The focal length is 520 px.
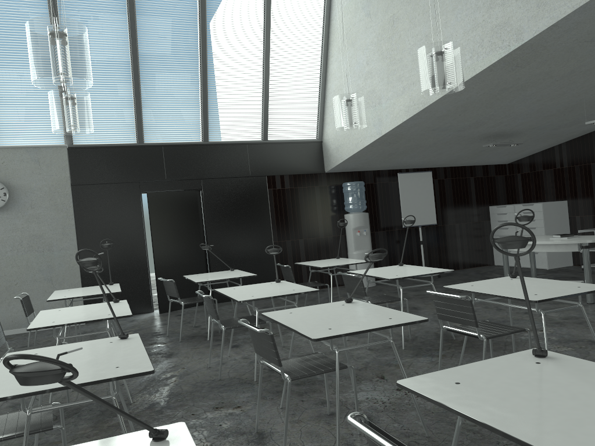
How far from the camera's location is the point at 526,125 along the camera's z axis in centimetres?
758

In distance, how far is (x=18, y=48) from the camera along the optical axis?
686 cm

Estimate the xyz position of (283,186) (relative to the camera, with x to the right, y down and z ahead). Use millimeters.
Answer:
(-237, -615, 8584)

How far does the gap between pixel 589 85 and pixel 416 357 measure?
13.5ft

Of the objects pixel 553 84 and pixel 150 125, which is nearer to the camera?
pixel 553 84

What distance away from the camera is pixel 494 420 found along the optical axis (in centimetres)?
148

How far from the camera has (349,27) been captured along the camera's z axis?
7713 mm

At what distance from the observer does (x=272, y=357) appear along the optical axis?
2809 millimetres

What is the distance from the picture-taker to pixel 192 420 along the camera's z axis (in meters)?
3.41

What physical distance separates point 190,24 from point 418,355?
5.72 metres

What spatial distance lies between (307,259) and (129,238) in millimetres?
2879

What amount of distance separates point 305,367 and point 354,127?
144 inches

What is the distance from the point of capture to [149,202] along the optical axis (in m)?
7.57

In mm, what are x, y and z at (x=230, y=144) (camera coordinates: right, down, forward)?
(-1079, -1256, 8281)

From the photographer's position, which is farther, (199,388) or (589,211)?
(589,211)

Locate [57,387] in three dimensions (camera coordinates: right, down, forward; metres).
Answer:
(-0.99, 0.68, 2.13)

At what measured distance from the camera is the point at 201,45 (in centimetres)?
767

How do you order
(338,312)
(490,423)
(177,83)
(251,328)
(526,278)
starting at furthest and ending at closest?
(177,83) > (526,278) > (338,312) > (251,328) > (490,423)

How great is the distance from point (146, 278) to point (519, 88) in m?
5.70

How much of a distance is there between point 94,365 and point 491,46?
4.61 metres

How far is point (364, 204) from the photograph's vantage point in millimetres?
8642

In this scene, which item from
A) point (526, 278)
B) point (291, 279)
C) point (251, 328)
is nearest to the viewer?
point (251, 328)

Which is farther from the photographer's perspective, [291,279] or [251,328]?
[291,279]
